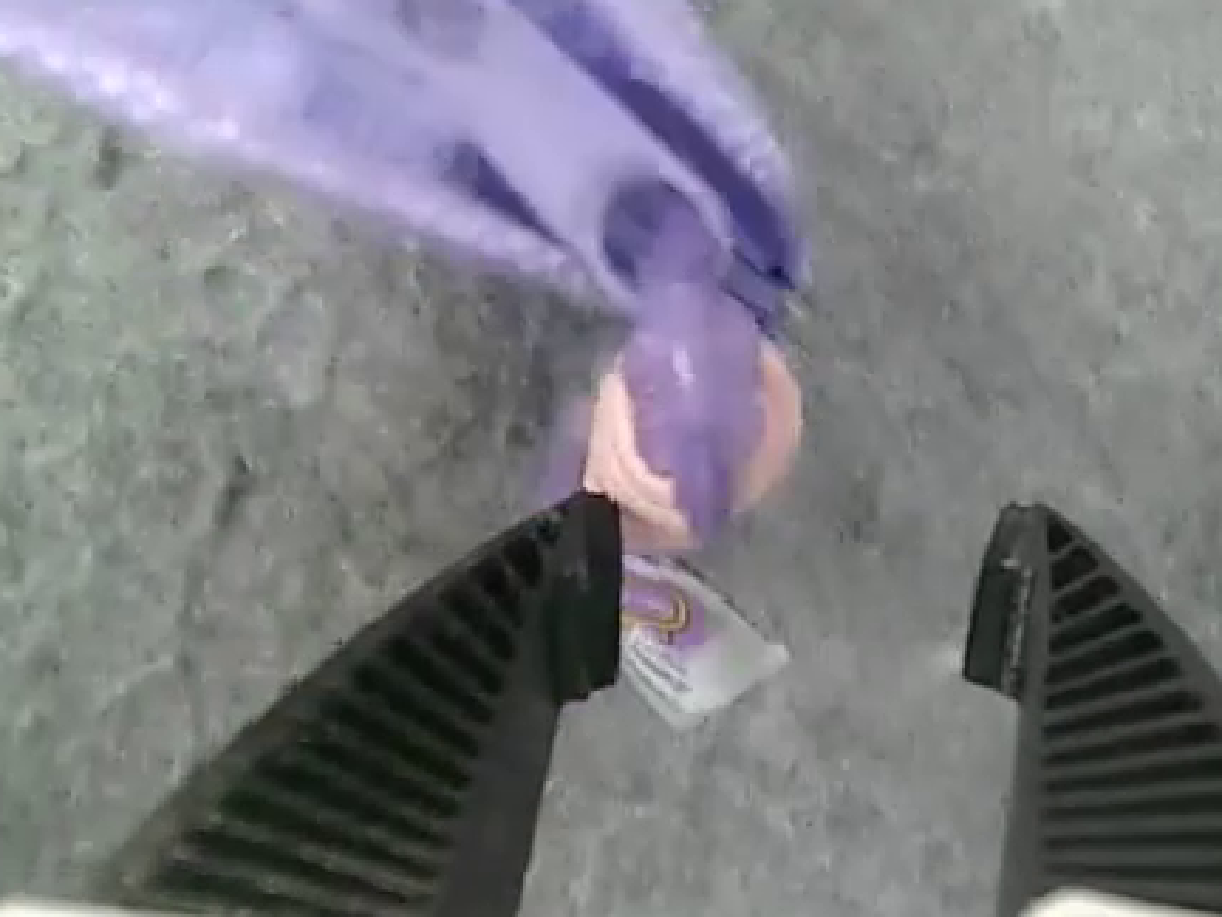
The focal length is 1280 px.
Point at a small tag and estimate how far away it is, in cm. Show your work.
Position in the image: (700, 652)
Edge pixels: (639, 691), (722, 594)
Apparent size = √((722 − 639)² + (691 − 594)²) = 128 px
Physical size ≈ 2.5 cm
Distance from the camera = focal length × physical size ÷ apparent size = 1280 × 2.5 ÷ 128 = 25.0 cm
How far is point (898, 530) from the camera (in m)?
0.273
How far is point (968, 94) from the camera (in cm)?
30.5
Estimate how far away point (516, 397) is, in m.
0.273
